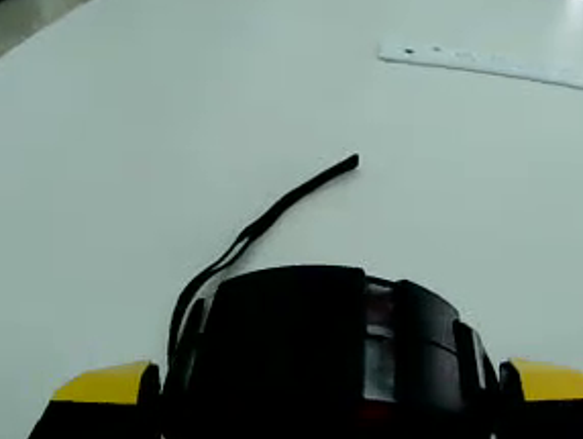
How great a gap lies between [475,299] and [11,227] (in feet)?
0.828

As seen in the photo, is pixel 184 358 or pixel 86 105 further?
pixel 86 105

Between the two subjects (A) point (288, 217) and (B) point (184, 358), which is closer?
(B) point (184, 358)

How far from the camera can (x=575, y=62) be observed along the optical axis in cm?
41.2

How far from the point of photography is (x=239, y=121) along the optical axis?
0.296 meters

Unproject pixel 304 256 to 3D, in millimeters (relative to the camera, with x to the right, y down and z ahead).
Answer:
(6, 18, 208)

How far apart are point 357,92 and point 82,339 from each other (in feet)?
0.867

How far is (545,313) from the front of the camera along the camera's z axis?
0.177 meters

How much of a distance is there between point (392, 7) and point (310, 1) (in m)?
0.111

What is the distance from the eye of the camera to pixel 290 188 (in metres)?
0.245

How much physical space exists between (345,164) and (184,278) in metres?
0.115

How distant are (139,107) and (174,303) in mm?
185

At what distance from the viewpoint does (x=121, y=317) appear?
181mm

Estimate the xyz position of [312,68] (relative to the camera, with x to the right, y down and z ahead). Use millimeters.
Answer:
(17, -131, 361)

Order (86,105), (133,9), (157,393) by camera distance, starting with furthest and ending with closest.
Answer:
(133,9), (86,105), (157,393)

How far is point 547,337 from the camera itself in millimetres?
167

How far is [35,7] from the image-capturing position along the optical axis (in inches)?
120.04

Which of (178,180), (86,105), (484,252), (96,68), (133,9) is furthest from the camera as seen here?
(133,9)

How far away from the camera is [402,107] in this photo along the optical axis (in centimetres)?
31.3

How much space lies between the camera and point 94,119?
0.977ft

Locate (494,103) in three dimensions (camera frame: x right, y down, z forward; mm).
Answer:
(170, -95, 325)

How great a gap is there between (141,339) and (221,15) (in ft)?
1.364

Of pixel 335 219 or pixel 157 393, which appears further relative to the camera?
pixel 335 219
